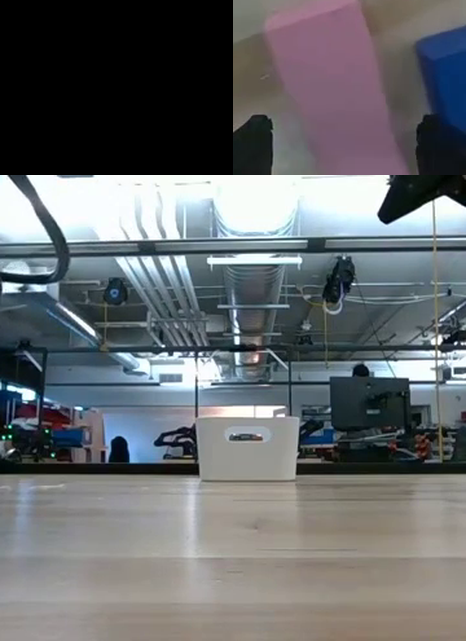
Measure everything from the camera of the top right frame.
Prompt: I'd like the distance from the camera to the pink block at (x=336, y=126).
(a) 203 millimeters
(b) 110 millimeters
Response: b

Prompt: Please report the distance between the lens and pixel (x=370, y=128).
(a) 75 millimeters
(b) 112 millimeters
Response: b

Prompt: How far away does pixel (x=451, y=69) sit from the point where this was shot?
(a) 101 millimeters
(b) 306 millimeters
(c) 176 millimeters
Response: a

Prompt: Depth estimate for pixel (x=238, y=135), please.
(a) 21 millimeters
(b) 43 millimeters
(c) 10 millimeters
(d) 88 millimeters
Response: d

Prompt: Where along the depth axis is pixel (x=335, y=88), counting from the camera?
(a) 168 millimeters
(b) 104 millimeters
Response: b

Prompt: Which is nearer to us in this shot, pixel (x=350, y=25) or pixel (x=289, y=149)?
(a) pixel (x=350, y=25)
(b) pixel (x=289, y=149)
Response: a

